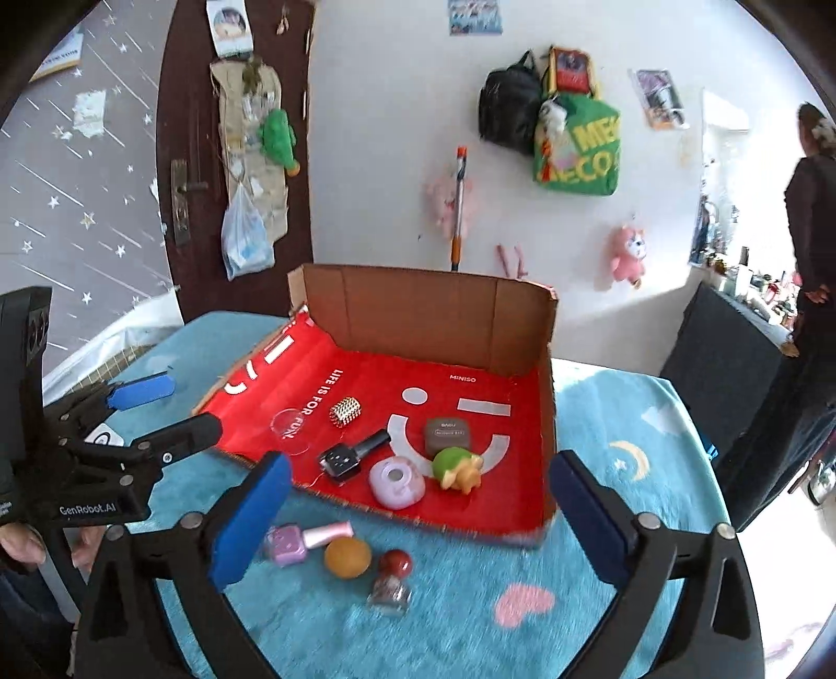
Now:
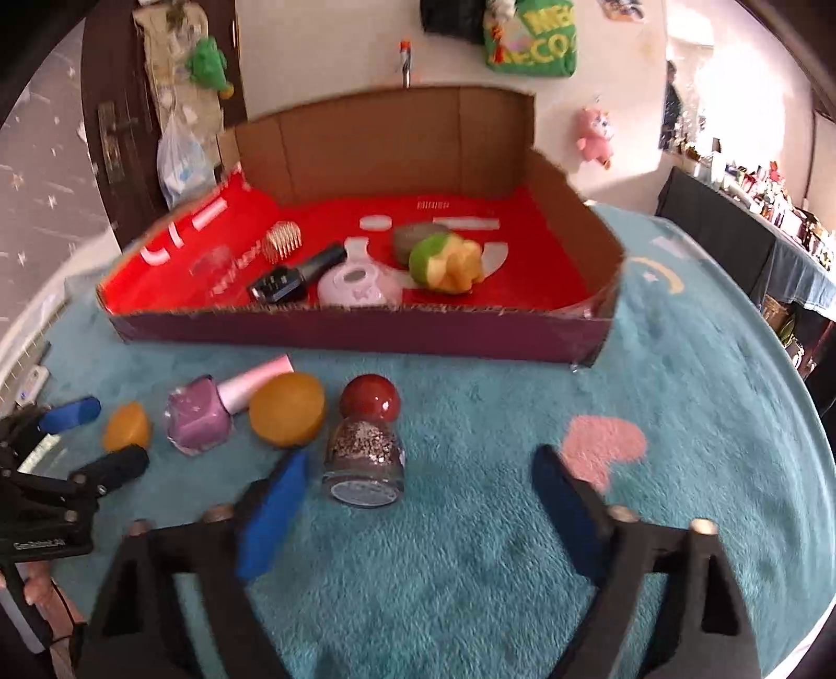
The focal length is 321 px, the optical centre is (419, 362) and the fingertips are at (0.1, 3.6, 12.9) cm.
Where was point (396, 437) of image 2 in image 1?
[408, 585]
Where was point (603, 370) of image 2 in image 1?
[543, 555]
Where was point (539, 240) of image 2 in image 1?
[533, 440]
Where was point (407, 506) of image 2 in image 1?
[407, 618]
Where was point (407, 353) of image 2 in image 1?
[422, 530]
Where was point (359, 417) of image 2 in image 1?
[390, 575]
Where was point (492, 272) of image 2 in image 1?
[492, 468]
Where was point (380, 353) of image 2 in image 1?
[406, 527]
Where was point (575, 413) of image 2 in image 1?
[513, 581]
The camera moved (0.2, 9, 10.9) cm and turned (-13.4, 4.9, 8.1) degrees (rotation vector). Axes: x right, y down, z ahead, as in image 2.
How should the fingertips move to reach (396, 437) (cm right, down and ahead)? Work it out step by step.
Same point in image 1: (408, 585)
Lens distortion: too large to triangulate
Depth ≈ 12.1 cm
Right of the camera = (x - centre x) × depth / focal length = (396 - 419) × 12.1 / 321 = -0.9 cm
Down from the camera = (y - centre y) × depth / focal length = (437 - 362) × 12.1 / 321 = 2.8 cm
From the fingertips = (right, down, depth) - fingertips = (-0.9, 2.8, 12.1) - (0.1, 3.6, 12.9) = (-1.0, -0.8, -0.8) cm
Between the fingers? yes
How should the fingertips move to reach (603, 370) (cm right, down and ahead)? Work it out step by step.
Same point in image 1: (543, 555)
Lens distortion: too large to triangulate
Depth ≈ 15.9 cm
Right of the camera ≈ 10.3 cm
Down from the camera ≈ 0.4 cm
From the fingertips = (right, down, depth) - fingertips = (10.3, 0.4, 15.9) - (0.1, 3.6, 12.9) = (10.2, -3.2, 3.0) cm
Between the fingers? no
